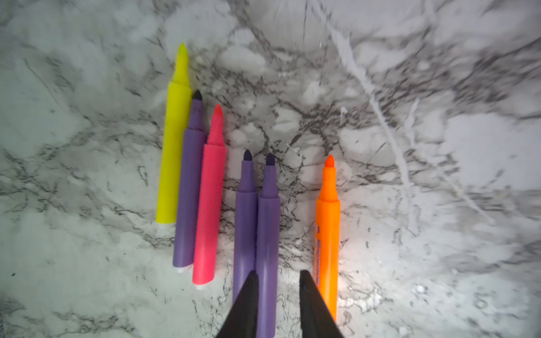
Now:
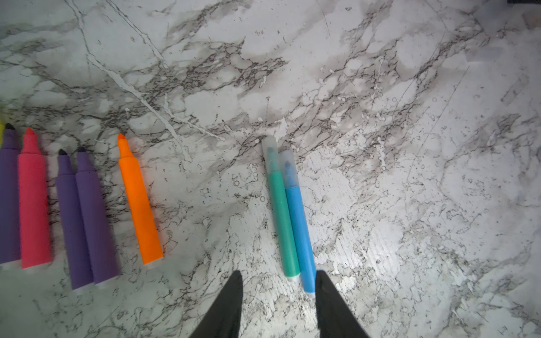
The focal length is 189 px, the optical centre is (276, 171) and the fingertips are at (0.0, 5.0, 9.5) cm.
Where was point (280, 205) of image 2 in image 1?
out of view
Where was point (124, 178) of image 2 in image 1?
[319, 228]
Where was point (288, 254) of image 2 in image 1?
out of view
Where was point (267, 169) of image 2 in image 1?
out of view
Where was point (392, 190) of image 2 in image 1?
out of view
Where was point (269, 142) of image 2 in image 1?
out of view
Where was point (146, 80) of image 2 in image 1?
[390, 62]
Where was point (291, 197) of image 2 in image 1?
out of view
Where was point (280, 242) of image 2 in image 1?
out of view
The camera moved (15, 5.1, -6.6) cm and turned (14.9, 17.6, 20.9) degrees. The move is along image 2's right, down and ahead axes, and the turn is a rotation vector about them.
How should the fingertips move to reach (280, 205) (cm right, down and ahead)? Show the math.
Match in image 1: out of view, so can't triangulate
Depth ≈ 18.5 cm
Right of the camera ≈ 0.3 cm
Down from the camera ≈ 3.1 cm
Offset = (right, down, depth) − fingertips = (0.3, 3.1, 18.5) − (0.0, 5.0, 9.5) = (0.3, -1.9, 9.0) cm
If I closed now, would that point be between the fingertips? no
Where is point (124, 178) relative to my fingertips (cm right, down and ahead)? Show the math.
Match in image 1: (319, 228)
Lens distortion: small
Corrected for the turn = (319, 228) rotated by (-14.9, -17.6, -20.9) degrees = (291, 272)
Disparity in x = 291 − 124 = 167 px
Pixels from centre = 291 − 276 = 15 px
Depth = (focal length × move right − pixels from centre × move ahead) / disparity = (189 × 15 − 15 × (-6.6)) / 167 = (2835 − (-99)) / 167 = 2934 / 167 = 17.6 cm
Right of the camera ≈ -14.3 cm
Down from the camera ≈ 0.6 cm
Offset = (right, down, depth) − fingertips = (-14.3, 0.6, 17.6) − (0.0, 5.0, 9.5) = (-14.3, -4.4, 8.1) cm
If I closed now, would that point be between the fingertips? no
